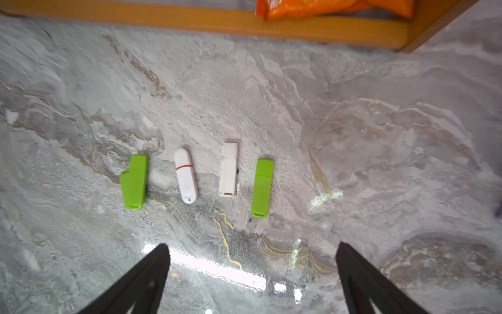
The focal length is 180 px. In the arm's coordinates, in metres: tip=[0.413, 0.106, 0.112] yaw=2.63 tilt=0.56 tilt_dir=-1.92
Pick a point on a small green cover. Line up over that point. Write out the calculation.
Small green cover: pixel (262, 188)
Where the gripper would land: (260, 214)
Offset right in the image: about 0.001 m
Offset up in the image: about 0.026 m
Image right, in the arm's axes = (cos(yaw), sin(yaw)) = (cos(2.63), sin(2.63)) = (-0.872, 0.490)
Image up, in the arm's axes = (-sin(yaw), cos(yaw)) = (-0.490, -0.872)
Move = offset right * image right + offset up * image up = 0.001 * (-0.872, 0.490) + 0.026 * (-0.490, -0.872) = (-0.014, -0.022) m
New position = tip + move = (0.413, 0.106) + (-0.014, -0.022) = (0.399, 0.084) m
Length of the move = sqrt((-0.014)^2 + (-0.022)^2) = 0.026 m
Lined up before moving (within 0.02 m)? 0.026 >= 0.02, so no
